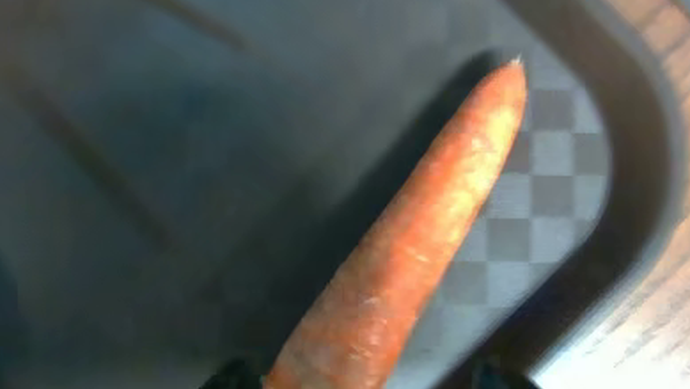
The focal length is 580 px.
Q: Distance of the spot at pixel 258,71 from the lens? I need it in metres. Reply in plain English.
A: Looking through the camera, the spot at pixel 258,71 is about 0.165 metres away.
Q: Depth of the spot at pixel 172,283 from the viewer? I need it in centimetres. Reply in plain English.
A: The range from the camera to the spot at pixel 172,283 is 16.3 centimetres.
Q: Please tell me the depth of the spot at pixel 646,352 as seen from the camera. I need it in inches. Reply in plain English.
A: The distance from the camera to the spot at pixel 646,352 is 6.3 inches.
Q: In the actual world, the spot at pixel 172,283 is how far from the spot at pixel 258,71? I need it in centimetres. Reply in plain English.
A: The 3D distance between the spot at pixel 172,283 and the spot at pixel 258,71 comes to 6.4 centimetres.
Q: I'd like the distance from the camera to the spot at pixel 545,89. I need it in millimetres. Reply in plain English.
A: Looking through the camera, the spot at pixel 545,89 is about 162 millimetres away.
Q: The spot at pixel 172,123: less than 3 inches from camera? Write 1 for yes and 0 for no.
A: 0
